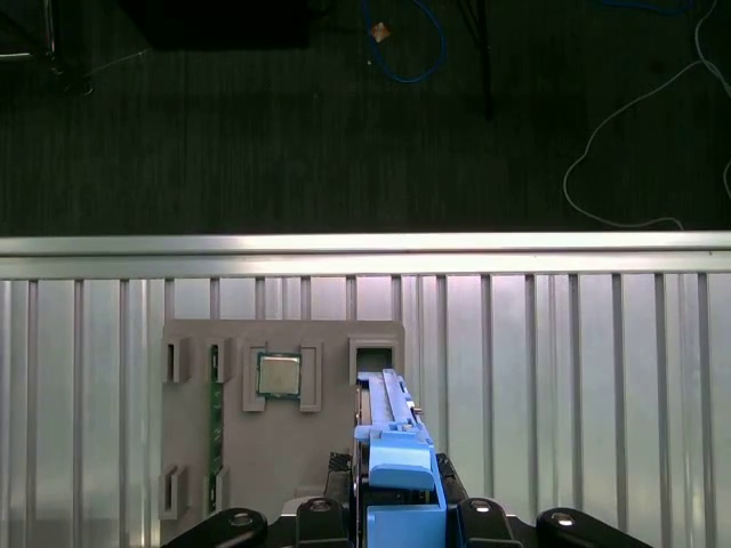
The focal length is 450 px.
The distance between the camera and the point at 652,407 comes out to 40 cm.
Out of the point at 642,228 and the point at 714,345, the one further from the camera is the point at 642,228.
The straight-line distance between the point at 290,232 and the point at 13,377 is 87 cm.
